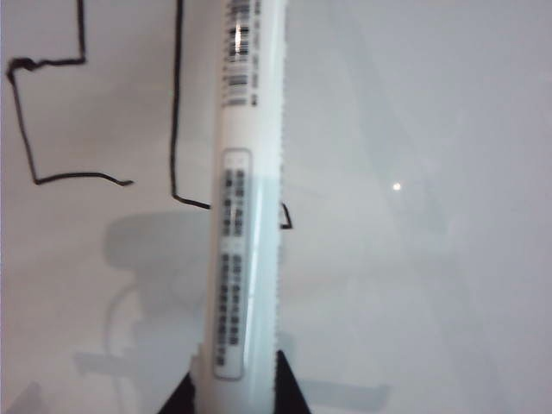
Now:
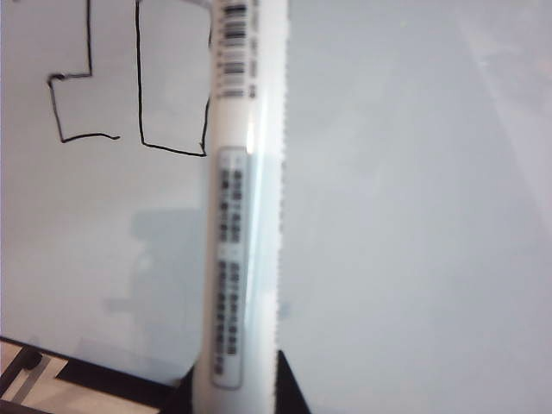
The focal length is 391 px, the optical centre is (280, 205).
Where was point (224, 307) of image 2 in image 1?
moved
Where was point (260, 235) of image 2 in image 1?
moved
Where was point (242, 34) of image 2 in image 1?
moved
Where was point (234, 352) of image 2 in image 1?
moved
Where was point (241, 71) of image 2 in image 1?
moved
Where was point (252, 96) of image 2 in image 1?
moved
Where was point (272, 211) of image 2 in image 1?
moved
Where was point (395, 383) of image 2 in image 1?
out of view
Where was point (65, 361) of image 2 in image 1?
out of view
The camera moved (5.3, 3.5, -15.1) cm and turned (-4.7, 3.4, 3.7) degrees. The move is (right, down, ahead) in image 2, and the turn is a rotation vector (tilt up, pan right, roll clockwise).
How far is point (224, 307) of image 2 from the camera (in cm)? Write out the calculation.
Match in image 1: it moved, so can't triangulate
Depth ≈ 7.4 cm
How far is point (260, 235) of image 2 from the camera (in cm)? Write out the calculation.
Match in image 1: it moved, so can't triangulate
Depth ≈ 7.5 cm
